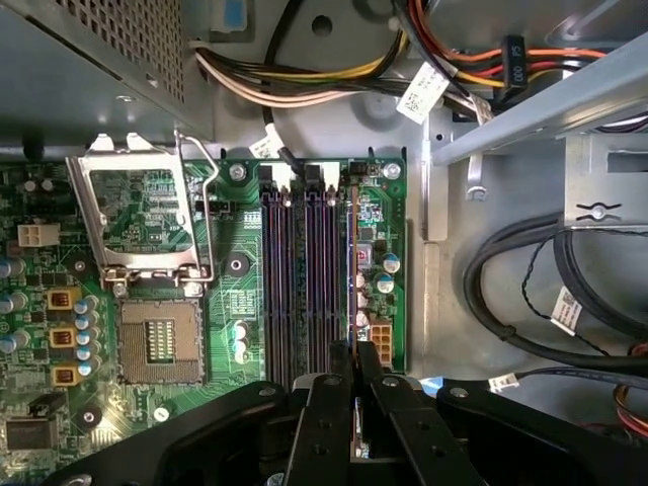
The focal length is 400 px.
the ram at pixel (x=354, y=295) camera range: 185 millimetres
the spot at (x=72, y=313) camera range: 186 millimetres
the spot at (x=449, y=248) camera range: 204 millimetres
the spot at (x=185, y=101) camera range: 155 millimetres
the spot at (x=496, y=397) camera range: 108 millimetres
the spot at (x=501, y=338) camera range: 199 millimetres
